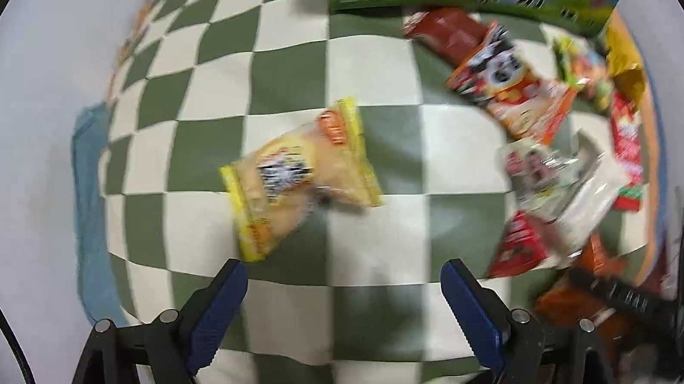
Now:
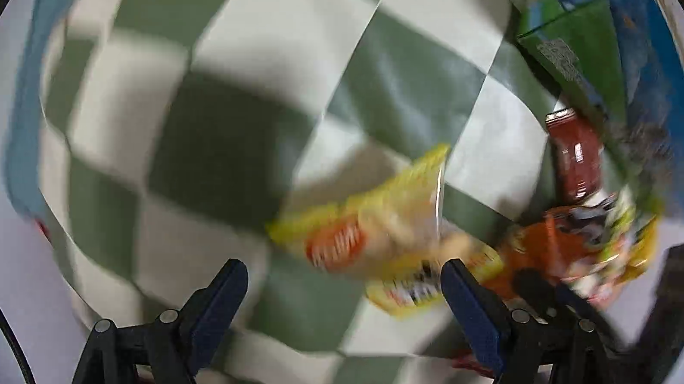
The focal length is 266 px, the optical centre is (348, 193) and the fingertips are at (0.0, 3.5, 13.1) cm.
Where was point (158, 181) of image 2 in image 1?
[173, 182]
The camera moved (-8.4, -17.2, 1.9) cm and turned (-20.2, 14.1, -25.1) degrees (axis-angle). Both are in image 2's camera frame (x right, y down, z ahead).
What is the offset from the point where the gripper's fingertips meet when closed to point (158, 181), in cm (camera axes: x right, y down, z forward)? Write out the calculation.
Same point in image 1: (173, 182)
Lens distortion: too large to triangulate
Estimated depth ≈ 15.2 cm
Right of the camera ≈ -13.4 cm
Down from the camera ≈ -0.8 cm
Offset = (right, down, depth) - fingertips = (-13.4, -0.8, 15.2) - (0.0, 3.5, 13.1) = (-13.4, -4.3, 2.1) cm
Between the fingers? no
